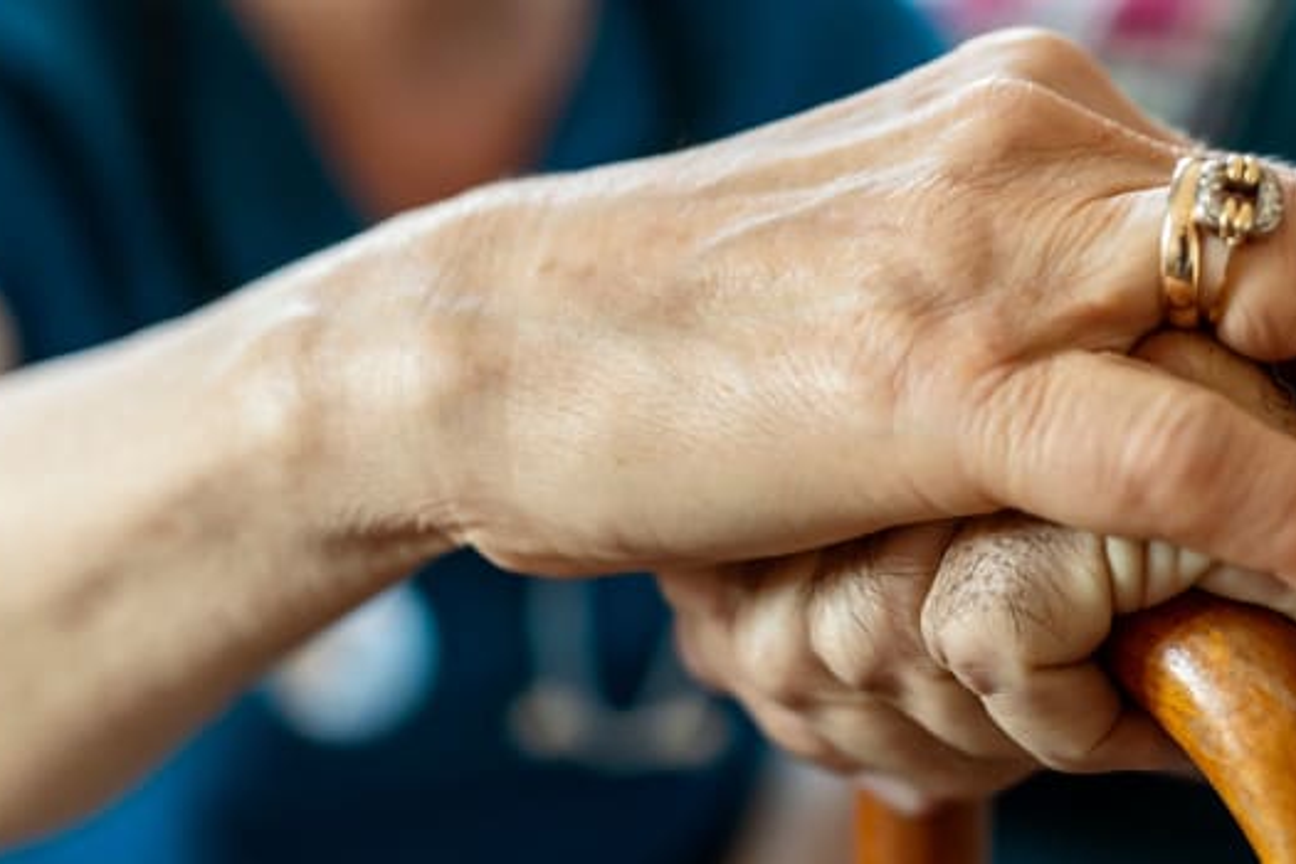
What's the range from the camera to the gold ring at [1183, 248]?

16.0 inches

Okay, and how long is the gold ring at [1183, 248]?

0.8 inches

